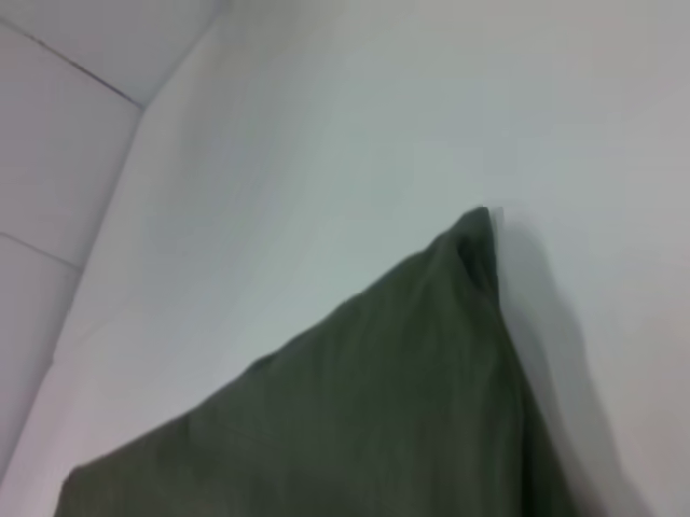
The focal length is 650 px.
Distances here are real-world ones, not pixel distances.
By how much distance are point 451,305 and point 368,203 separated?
0.183 m

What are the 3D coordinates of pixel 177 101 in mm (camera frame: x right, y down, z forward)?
(-303, -280, 1149)

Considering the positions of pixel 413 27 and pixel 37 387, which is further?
pixel 37 387

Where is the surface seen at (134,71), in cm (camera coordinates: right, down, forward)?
(-42.3, -37.2, 128.6)

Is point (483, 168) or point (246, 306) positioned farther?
point (246, 306)

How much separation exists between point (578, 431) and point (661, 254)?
76mm

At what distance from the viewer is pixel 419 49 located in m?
0.509

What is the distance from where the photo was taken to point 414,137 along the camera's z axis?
0.453 metres

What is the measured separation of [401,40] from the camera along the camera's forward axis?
54.2 centimetres

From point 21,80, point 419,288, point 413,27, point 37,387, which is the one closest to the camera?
point 419,288

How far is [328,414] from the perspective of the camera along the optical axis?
349 millimetres

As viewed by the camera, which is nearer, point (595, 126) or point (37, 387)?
point (595, 126)

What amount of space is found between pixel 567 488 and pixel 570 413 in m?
0.029

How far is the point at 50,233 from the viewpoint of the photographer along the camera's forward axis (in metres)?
1.135

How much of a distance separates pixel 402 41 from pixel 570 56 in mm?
208

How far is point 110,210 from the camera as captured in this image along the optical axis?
118.7 cm

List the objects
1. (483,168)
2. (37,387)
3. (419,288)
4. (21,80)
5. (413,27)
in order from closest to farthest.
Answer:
(419,288), (483,168), (413,27), (37,387), (21,80)

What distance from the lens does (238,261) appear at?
0.604 meters

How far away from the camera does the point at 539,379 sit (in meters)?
0.275

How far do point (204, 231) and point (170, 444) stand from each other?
0.286 meters

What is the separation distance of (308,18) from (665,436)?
26.21 inches

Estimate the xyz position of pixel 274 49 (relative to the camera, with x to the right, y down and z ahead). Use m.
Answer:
(-0.097, -0.269, 0.830)

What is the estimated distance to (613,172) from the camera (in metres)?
0.296
